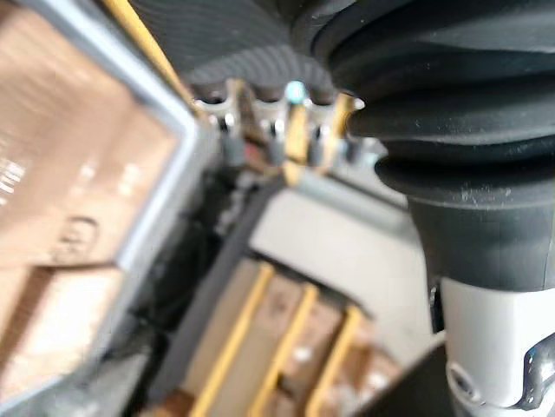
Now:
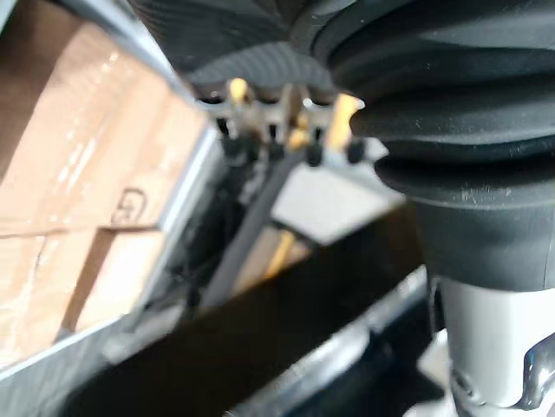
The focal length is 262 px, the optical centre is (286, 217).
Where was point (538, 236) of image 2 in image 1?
on the gripper
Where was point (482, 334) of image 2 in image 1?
on the gripper
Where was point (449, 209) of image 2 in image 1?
on the gripper
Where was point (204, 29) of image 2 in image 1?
on the gripper
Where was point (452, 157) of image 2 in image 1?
on the gripper
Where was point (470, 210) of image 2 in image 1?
on the gripper
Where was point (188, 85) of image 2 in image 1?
on the gripper
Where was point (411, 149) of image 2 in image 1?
on the gripper
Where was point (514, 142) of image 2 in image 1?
on the gripper
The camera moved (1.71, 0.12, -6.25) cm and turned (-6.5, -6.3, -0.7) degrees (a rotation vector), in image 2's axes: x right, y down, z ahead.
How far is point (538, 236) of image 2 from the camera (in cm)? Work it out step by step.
In image 1: it moves with the camera, so can't triangulate
Depth by eye ≈ 6.2 cm
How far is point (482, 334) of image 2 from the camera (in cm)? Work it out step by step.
In image 1: it moves with the camera, so can't triangulate
Depth by eye ≈ 7.8 cm
